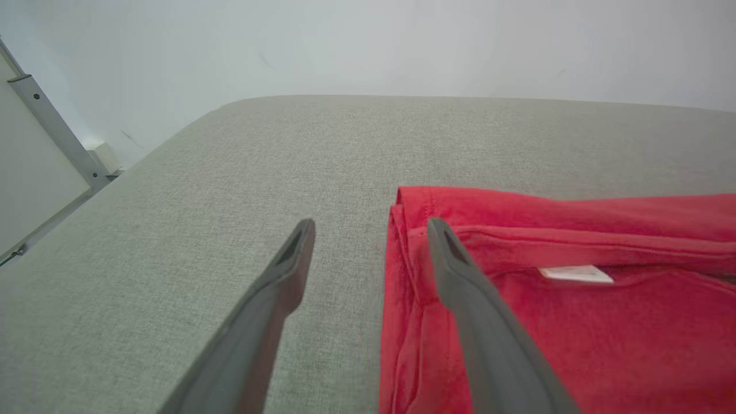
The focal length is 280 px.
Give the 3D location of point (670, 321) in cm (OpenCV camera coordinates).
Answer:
(16.8, 5.7, 14.5)

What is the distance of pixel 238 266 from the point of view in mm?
179

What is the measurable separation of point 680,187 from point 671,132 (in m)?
0.12

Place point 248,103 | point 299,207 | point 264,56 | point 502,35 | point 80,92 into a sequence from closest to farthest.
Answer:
point 299,207, point 248,103, point 502,35, point 264,56, point 80,92

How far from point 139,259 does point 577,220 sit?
29.9 cm

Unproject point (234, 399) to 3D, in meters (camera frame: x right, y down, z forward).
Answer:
(-0.026, 0.035, 0.053)

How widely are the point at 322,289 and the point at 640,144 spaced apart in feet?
1.10

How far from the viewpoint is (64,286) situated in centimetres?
18.3

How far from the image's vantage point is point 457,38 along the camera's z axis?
505mm

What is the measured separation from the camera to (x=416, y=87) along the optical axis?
566 mm

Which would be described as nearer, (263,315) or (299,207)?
(263,315)

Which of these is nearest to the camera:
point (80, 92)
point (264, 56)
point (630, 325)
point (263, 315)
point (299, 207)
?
point (263, 315)

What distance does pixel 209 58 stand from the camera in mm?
577

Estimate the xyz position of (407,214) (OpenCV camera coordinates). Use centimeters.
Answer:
(2.5, -0.3, 17.8)

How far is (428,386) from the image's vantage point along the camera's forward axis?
12.5cm

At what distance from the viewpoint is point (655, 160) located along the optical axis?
0.24m

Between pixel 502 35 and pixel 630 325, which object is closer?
pixel 630 325

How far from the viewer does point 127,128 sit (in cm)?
70.8

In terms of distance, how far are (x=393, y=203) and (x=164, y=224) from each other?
0.18 meters

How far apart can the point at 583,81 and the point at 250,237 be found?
65.1 cm

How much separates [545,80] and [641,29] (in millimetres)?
165

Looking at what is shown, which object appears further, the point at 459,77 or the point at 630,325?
the point at 459,77

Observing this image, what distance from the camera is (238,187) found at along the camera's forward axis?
0.24 m
